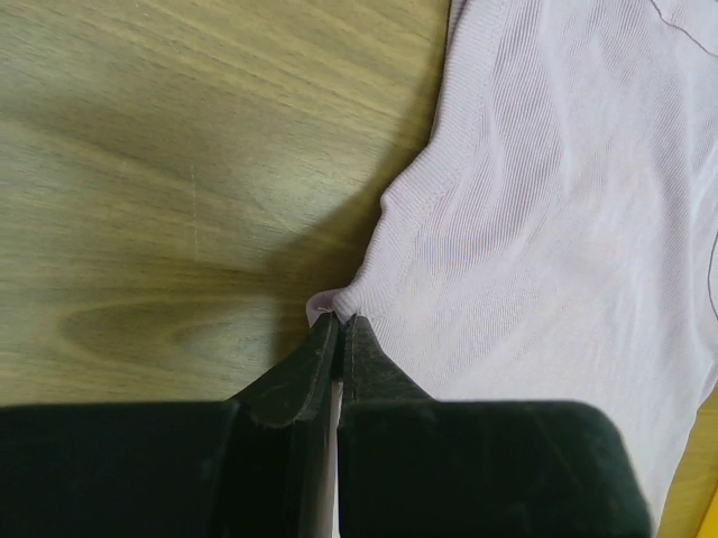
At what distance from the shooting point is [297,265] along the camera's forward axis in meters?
0.169

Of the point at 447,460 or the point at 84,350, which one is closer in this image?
the point at 447,460

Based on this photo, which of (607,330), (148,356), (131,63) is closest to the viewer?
(131,63)

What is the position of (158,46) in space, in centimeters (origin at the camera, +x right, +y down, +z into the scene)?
(-6.1, -6.8, 13.0)

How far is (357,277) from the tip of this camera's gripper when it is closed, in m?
0.032

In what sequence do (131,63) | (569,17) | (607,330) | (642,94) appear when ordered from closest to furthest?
(131,63) → (569,17) → (642,94) → (607,330)

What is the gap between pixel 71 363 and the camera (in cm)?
14.2

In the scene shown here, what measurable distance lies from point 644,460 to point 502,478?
37.7 cm

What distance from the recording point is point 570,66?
20.2 cm

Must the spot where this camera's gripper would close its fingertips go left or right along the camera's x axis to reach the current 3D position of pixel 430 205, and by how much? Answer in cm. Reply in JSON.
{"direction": "right", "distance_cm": 3.5}

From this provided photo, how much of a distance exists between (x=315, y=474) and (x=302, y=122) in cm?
12.5

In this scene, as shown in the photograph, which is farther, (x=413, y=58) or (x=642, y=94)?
(x=642, y=94)

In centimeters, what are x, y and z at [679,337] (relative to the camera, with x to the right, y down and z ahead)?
(21.9, 4.3, 30.0)

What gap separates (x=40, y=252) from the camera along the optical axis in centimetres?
13.0

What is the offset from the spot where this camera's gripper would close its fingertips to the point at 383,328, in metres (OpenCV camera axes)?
(0.015, 0.007, 0.039)

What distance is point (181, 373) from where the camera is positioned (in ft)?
0.524

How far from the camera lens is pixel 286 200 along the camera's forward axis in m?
0.160

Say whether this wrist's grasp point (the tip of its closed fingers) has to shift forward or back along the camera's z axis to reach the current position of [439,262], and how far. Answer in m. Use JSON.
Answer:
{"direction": "forward", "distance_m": 0.045}

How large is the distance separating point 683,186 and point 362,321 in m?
0.237

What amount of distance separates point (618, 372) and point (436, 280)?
0.552 ft

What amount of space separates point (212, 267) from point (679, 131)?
26.0 cm

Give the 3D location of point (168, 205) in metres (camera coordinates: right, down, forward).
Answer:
(-0.063, -0.023, 0.143)

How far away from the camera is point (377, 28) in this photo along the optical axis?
6.25 inches

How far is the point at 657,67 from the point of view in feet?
0.746

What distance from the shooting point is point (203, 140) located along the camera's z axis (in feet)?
0.467

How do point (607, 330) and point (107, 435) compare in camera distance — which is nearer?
point (107, 435)

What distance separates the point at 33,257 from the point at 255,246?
0.067m
